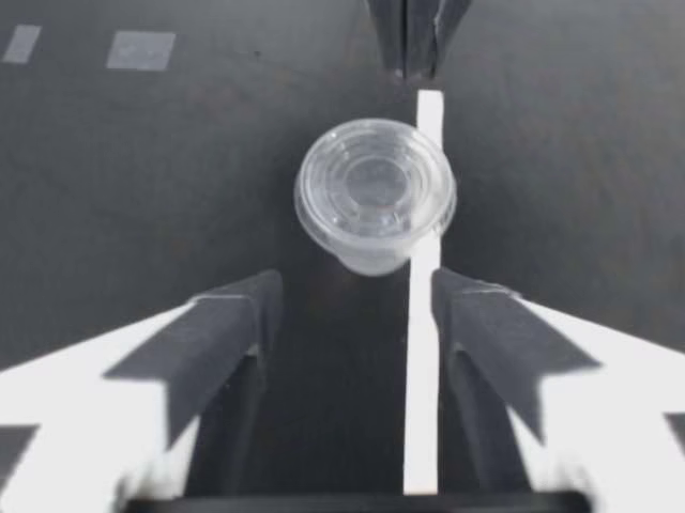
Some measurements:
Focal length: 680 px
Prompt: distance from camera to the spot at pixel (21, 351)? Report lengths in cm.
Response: 20 cm

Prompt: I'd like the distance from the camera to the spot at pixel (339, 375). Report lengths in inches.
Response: 8 in

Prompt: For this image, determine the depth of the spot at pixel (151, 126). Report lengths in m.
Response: 0.24 m

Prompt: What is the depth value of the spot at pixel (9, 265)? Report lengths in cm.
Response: 22 cm

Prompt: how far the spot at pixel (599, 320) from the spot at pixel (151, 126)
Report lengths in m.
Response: 0.16 m

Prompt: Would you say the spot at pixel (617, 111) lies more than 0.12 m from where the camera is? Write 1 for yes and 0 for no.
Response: 1

